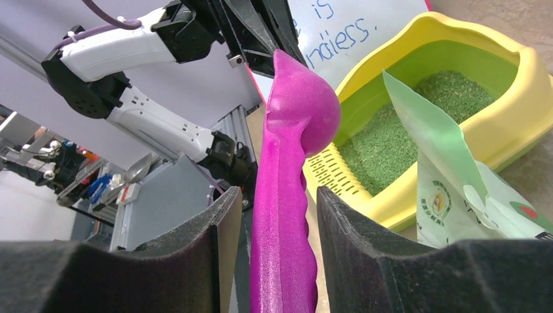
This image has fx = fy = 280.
1. Is the bag at pixel (462, 220) found to the left or right of the purple scoop at pixel (302, 117) in this wrist-cam image?
Right.
2. Is 3 inches of forward travel too little to carry the fingertips to the point where they line up with the purple scoop at pixel (302, 117)?
No.
3. Toward the bag at pixel (462, 220), does the purple scoop at pixel (302, 117) need to move up or down in the image?
Down.
